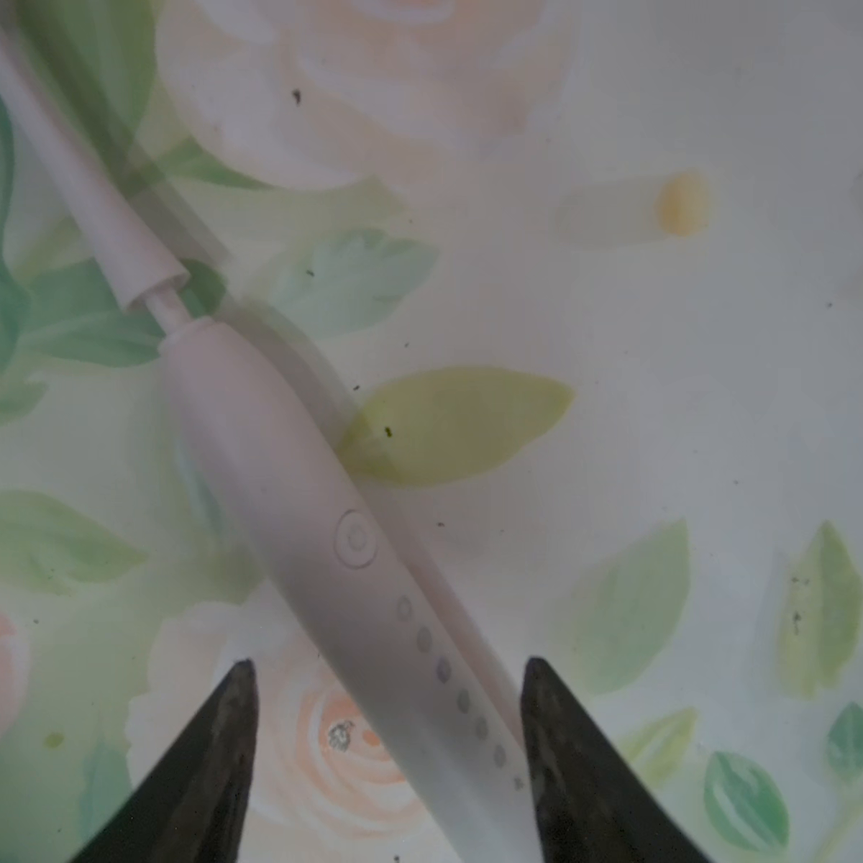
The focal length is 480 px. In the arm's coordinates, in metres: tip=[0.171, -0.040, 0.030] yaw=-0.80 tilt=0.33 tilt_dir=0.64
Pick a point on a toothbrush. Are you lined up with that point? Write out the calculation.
Toothbrush: pixel (317, 515)
Spot straight below the gripper: (395, 678)
Offset right in the picture ≈ -0.015 m
Offset up in the picture ≈ 0.033 m
Picture right, in the arm's axes = (cos(yaw), sin(yaw)) = (cos(-0.80), sin(-0.80)) = (0.697, -0.717)
Picture up, in the arm's axes = (-sin(yaw), cos(yaw)) = (0.717, 0.697)
Move = offset right × picture right + offset up × picture up = -0.015 × (0.697, -0.717) + 0.033 × (0.717, 0.697) = (0.013, 0.034) m
New position = tip + move = (0.171, -0.040) + (0.013, 0.034) = (0.184, -0.006) m
Distance to move = √(0.013² + 0.034²) = 0.036 m
Lined up (within 0.02 m)? 0.036 ≥ 0.02, so no
